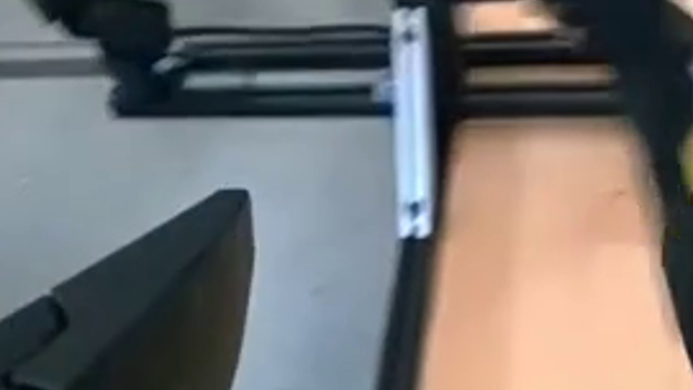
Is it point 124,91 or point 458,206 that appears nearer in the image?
point 458,206

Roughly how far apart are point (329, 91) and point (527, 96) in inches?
6.04

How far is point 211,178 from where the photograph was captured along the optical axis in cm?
179.7

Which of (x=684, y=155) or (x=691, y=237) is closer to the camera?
(x=691, y=237)

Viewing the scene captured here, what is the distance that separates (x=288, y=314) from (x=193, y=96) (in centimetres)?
92.3

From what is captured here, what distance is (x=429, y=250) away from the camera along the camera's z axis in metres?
0.56

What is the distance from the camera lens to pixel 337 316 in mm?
1533

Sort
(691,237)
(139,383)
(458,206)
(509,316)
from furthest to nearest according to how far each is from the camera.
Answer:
(458,206) > (509,316) > (691,237) > (139,383)

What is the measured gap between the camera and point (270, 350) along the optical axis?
152.2 centimetres

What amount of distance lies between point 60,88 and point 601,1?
6.847 ft

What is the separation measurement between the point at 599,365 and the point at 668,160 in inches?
13.90

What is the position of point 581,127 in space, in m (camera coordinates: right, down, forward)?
(0.170, -0.050, 0.595)

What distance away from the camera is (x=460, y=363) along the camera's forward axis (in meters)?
0.51

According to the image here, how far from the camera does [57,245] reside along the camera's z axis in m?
1.77

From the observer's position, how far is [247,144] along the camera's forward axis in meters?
1.83

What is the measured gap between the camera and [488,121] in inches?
24.38

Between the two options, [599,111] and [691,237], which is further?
[599,111]

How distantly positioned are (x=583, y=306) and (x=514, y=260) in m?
0.05

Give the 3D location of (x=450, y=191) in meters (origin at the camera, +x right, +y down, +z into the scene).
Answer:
(0.074, -0.004, 0.590)

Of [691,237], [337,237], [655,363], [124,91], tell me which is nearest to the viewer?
[691,237]

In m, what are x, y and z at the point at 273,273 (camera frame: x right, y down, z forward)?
(-0.136, 0.143, 1.618)

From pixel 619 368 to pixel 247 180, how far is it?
1342mm

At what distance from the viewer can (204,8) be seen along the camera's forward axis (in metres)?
2.16
